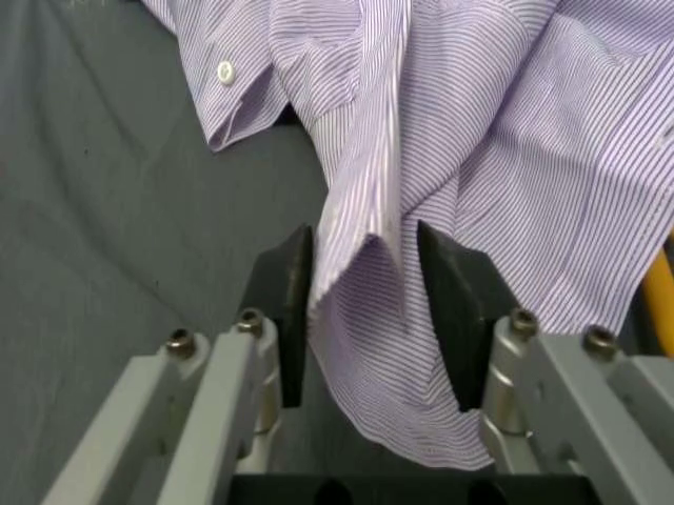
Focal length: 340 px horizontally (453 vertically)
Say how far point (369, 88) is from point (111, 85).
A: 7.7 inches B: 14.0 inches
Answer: A
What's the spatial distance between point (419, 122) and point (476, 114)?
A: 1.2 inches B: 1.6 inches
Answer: A
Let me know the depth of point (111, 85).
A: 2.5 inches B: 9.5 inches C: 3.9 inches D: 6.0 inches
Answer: B
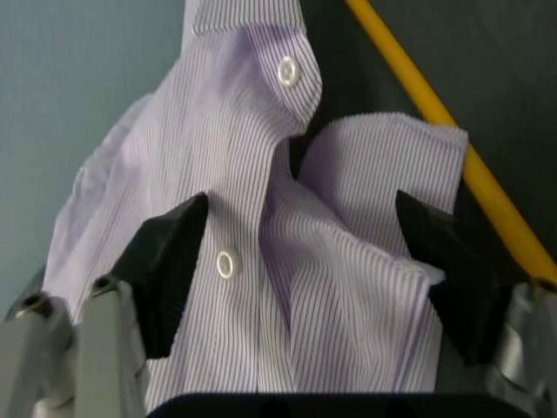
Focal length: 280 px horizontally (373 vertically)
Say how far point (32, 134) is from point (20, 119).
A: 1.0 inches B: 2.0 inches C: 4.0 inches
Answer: A
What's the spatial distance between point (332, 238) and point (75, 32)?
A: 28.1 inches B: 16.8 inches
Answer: B
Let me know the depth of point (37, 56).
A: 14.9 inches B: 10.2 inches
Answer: A
